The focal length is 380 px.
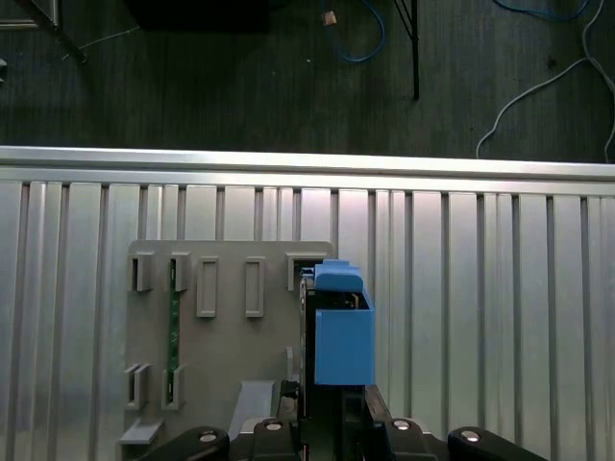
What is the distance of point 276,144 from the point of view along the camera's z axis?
122.9cm

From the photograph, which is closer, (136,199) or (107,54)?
(136,199)

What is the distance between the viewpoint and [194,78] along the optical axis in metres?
1.233

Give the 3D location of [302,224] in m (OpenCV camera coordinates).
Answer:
(-0.006, -0.012, 0.398)

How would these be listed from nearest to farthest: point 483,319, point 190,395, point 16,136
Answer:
point 190,395, point 483,319, point 16,136

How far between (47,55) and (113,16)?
24.6cm

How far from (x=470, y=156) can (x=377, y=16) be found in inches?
22.25

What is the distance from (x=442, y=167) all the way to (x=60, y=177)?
39.9 centimetres

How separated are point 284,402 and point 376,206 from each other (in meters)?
0.299

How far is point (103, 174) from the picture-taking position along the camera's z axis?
15.24 inches

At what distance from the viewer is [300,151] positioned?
48.49 inches

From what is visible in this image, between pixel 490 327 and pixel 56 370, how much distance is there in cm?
44.8

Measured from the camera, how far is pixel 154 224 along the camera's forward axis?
1.270ft

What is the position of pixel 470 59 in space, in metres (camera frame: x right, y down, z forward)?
(0.553, -0.601, 1.282)

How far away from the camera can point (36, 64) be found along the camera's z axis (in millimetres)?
1212

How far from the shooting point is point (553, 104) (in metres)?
1.291

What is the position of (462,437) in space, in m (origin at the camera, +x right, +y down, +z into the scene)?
(0.042, 0.055, 0.102)

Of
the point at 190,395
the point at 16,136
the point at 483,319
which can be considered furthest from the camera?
the point at 16,136

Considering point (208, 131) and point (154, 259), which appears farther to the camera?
point (208, 131)

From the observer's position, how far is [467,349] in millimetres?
401

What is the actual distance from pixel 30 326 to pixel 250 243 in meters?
0.234

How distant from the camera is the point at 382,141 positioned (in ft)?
4.092

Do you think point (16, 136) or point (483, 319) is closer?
point (483, 319)
